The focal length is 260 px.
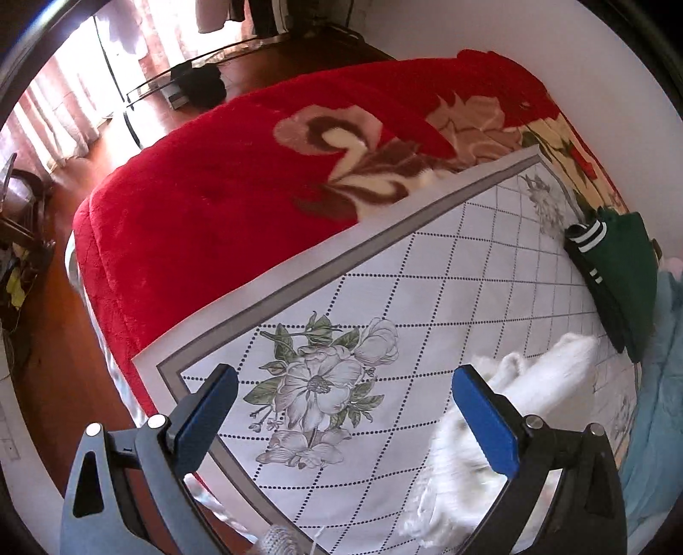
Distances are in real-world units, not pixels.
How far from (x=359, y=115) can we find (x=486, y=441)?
0.421m

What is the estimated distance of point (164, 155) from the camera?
26.0 cm

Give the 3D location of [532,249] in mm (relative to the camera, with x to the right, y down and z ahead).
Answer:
(311, -64, 341)

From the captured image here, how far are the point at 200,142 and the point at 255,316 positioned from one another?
0.839 feet

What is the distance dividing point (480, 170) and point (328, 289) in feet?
1.106

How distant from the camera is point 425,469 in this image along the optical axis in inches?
8.70

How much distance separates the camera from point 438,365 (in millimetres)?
265

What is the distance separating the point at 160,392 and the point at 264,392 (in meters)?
0.118

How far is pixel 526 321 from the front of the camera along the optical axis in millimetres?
293

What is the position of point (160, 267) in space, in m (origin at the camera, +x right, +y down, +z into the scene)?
(-0.200, -0.023, 0.231)

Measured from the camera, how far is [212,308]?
23.7 cm

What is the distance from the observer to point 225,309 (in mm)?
240

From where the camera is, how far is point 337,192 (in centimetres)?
30.3

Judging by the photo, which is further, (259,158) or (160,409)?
(259,158)

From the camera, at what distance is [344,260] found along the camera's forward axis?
27.7cm

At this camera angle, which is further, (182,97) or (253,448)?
(182,97)

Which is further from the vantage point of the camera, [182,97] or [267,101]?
[182,97]

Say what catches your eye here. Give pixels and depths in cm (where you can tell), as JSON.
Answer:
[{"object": "folded green garment", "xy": [623, 273]}, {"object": "white fluffy sweater", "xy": [533, 397]}, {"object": "white quilted sheet", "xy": [427, 299], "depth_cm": 27.9}, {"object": "wooden floor", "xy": [59, 341]}, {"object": "red blanket", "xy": [205, 183], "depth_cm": 26.5}]
